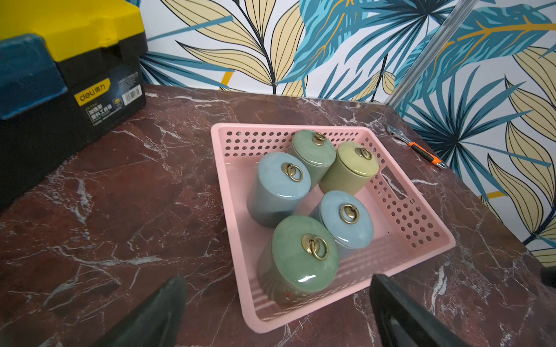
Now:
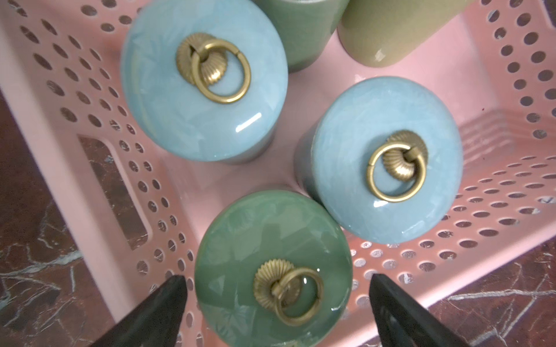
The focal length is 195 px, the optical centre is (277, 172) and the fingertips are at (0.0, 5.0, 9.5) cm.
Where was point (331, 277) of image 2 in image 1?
[331, 247]
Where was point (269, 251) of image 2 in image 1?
[307, 230]
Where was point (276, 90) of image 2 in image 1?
[308, 185]
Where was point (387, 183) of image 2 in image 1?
[346, 217]
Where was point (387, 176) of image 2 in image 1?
[346, 215]
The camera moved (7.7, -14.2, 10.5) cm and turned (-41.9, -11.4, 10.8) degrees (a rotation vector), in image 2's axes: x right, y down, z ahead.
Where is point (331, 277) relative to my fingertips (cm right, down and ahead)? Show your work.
Same point in image 1: (331, 247)
Lens distortion: small
Corrected for the turn = (331, 247) rotated by (41.9, 11.4, -10.8) degrees = (379, 81)
Shift in y = 81 − 277 = -196 px
Pixels from centre = 81 − 172 = -91 px
Depth = (focal length × move down − pixels from centre × move ahead) ÷ shift = (195 × (-14.2) − (-91) × 10.5) ÷ (-196) = (-2769 − (-955.5)) ÷ (-196) = -1813.5 ÷ (-196) = 9.3 cm
Right of the camera ≈ 2.6 cm
Down from the camera ≈ 4.7 cm
From the fingertips = (right, down, depth) − fingertips = (2.6, 4.7, 9.3) − (0.0, 5.0, 9.5) = (2.6, -0.3, -0.2) cm
Between the fingers? maybe
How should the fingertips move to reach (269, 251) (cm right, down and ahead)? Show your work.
Same point in image 1: (307, 230)
Lens distortion: small
Corrected for the turn = (307, 230) rotated by (41.9, 11.4, -10.8) degrees = (351, 67)
Shift in y = 67 − 251 = -184 px
Pixels from centre = 67 − 172 = -105 px
Depth = (focal length × move down − pixels from centre × move ahead) ÷ shift = (195 × (-14.2) − (-105) × 10.5) ÷ (-184) = (-2769 − (-1102.5)) ÷ (-184) = -1666.5 ÷ (-184) = 9.1 cm
Right of the camera ≈ -0.4 cm
Down from the camera ≈ 3.5 cm
From the fingertips = (right, down, depth) − fingertips = (-0.4, 3.5, 9.1) − (0.0, 5.0, 9.5) = (-0.4, -1.5, -0.4) cm
Between the fingers? maybe
